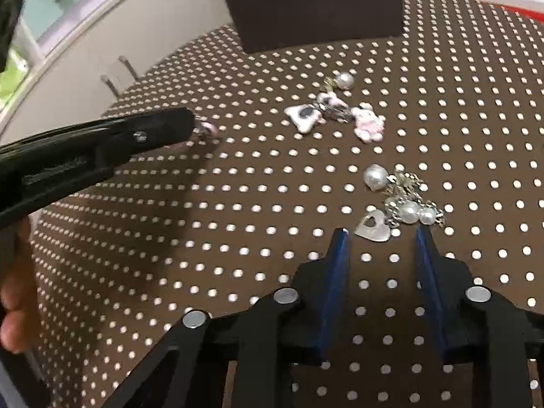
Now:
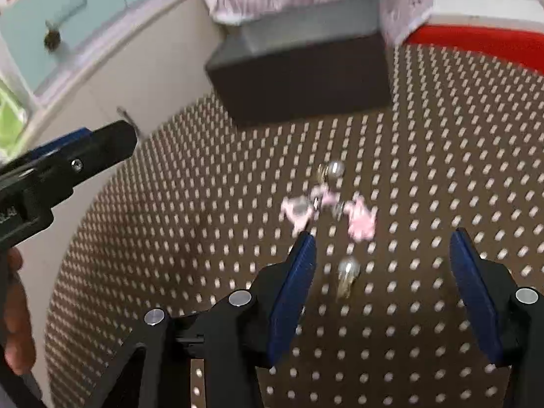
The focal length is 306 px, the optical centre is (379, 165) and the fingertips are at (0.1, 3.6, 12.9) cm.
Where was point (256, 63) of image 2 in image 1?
out of view
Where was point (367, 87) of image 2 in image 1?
[379, 10]
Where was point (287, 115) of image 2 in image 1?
[296, 38]
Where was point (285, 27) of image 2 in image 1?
out of view
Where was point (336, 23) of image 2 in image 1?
out of view
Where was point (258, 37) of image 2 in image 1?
out of view
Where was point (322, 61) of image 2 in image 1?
out of view
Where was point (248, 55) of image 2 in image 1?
out of view
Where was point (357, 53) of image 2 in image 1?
out of view
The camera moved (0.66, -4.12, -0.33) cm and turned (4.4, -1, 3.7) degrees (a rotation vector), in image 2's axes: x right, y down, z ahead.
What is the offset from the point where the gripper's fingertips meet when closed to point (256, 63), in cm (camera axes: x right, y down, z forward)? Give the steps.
Match in image 1: out of view, so can't triangulate
Depth ≈ 20.3 cm
Right of the camera ≈ -9.0 cm
Down from the camera ≈ -7.5 cm
From the fingertips = (right, down, depth) - fingertips = (-9.0, -7.5, 20.3) - (0.1, 3.6, 12.9) = (-9.1, -11.1, 7.4) cm
Would the fingertips close on that exact spot? no
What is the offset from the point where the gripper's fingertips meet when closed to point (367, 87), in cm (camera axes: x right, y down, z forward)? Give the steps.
Match in image 1: (379, 10)
Lens distortion: too large to triangulate
Depth ≈ 22.5 cm
Right of the camera ≈ -0.9 cm
Down from the camera ≈ -5.9 cm
From the fingertips = (right, down, depth) - fingertips = (-0.9, -5.9, 22.5) - (0.1, 3.6, 12.9) = (-1.0, -9.5, 9.6) cm
Would the fingertips close on that exact spot? no
